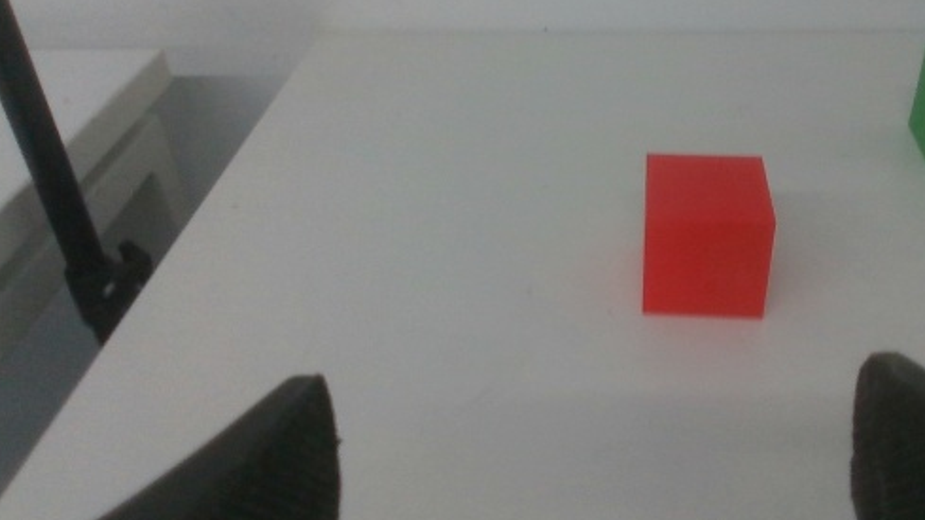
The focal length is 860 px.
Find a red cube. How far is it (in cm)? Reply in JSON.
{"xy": [708, 237], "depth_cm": 34.5}
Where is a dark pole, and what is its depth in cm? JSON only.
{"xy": [36, 135], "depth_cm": 44.4}
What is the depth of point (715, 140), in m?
0.501
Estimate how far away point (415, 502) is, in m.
0.292
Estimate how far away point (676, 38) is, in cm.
63.5
